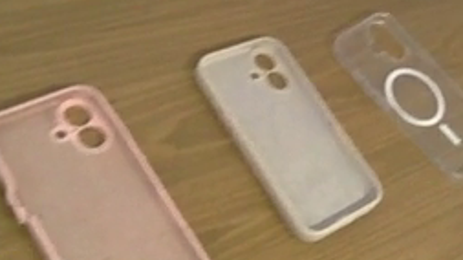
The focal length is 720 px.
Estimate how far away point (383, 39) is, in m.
0.619
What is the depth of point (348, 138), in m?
0.521
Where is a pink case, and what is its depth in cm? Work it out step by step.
Position in the image: (121, 249)
Endpoints: (37, 243), (153, 170)
Span in the image = sqrt((153 - 37)^2 + (243 - 170)^2) = 137 px
True span: about 7.9 cm
Depth = focal length * true span / span in the image = 720 * 7.9 / 137 = 41.5 cm
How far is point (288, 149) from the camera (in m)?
0.501
